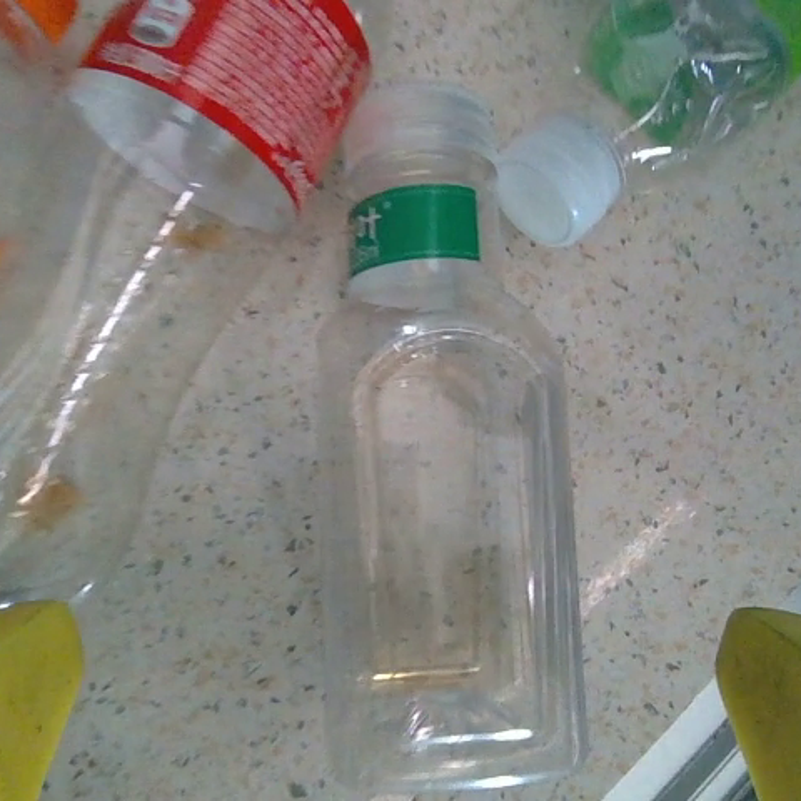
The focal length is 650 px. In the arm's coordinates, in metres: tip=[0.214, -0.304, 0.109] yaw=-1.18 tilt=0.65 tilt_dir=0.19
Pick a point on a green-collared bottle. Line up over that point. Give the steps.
Green-collared bottle: at (456, 534)
Where the gripper would land: (353, 579)
Error right in the image ≈ 0.026 m
Error up in the image ≈ 0.012 m
Image right, in the arm's axes = (cos(yaw), sin(yaw)) = (cos(-1.18), sin(-1.18)) = (0.381, -0.925)
Image up, in the arm's axes = (-sin(yaw), cos(yaw)) = (0.925, 0.381)
Move = error right * image right + error up * image up = 0.026 * (0.381, -0.925) + 0.012 * (0.925, 0.381) = (0.021, -0.019) m
Goal = tip + move = (0.214, -0.304) + (0.021, -0.019) = (0.235, -0.323) m
Length of the move = sqrt(0.021^2 + (-0.019)^2) = 0.028 m
Lined up already (within 0.02 m)? 0.028 >= 0.02, so no
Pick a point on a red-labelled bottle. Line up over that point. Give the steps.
Red-labelled bottle: at (222, 84)
Where the gripper would land: (353, 579)
Error right in the image ≈ -0.034 m
Error up in the image ≈ 0.107 m
Image right, in the arm's axes = (cos(yaw), sin(yaw)) = (cos(-1.18), sin(-1.18)) = (0.381, -0.925)
Image up, in the arm's axes = (-sin(yaw), cos(yaw)) = (0.925, 0.381)
Move = error right * image right + error up * image up = -0.034 * (0.381, -0.925) + 0.107 * (0.925, 0.381) = (0.086, 0.072) m
Goal = tip + move = (0.214, -0.304) + (0.086, 0.072) = (0.300, -0.232) m
Length of the move = sqrt(0.086^2 + 0.072^2) = 0.112 m
Lined up already (within 0.02 m)? 0.112 >= 0.02, so no
